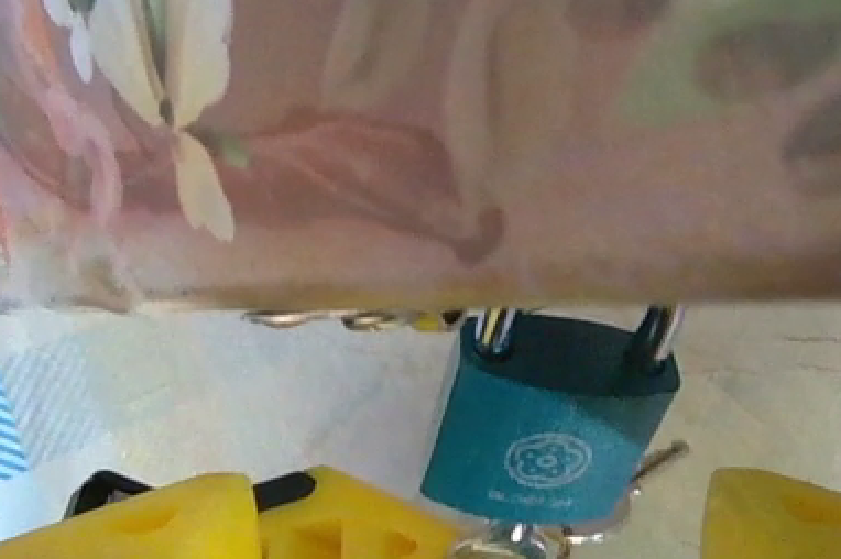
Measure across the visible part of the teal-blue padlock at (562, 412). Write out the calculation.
Actual size ≈ 2.6 cm
Opposite edges: (445, 406), (661, 418)
Size in the image = √((661 - 445)² + (418 - 406)²) = 216 px
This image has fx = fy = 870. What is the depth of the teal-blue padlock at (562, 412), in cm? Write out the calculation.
Depth = focal length · actual size / size in the image = 870 · 2.6 / 216 = 10.5 cm
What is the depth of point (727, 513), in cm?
8.2
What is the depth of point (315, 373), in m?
0.244
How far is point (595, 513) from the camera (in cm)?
11.0
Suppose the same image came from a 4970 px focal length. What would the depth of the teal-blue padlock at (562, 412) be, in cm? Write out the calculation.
Depth = focal length · actual size / size in the image = 4970 · 2.6 / 216 = 59.8 cm
